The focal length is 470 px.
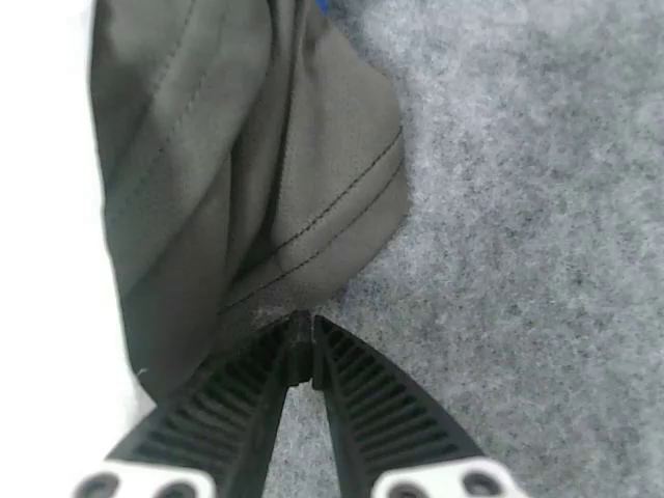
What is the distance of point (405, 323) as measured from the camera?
5.42 inches

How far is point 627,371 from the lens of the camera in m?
0.132

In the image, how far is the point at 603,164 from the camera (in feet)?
0.456

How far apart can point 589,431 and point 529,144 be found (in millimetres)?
84

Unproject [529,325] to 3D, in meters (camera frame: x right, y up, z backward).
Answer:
(0.054, -0.022, -0.135)

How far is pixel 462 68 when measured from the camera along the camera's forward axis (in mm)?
145

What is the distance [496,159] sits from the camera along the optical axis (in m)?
0.141

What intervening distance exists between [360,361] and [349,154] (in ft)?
0.187

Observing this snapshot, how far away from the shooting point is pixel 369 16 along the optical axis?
14.9 centimetres

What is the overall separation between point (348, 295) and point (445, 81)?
7.2 centimetres

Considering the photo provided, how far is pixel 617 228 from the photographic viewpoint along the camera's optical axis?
0.449 feet

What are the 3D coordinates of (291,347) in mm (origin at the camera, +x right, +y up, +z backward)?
(-13, -24, -115)

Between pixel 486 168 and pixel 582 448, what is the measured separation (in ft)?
0.276

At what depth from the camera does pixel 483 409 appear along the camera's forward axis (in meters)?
0.134

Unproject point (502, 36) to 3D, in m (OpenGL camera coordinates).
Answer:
(0.050, 0.066, -0.145)

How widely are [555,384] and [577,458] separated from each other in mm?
21

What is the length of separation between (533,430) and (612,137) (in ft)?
0.291

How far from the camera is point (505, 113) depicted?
142 mm
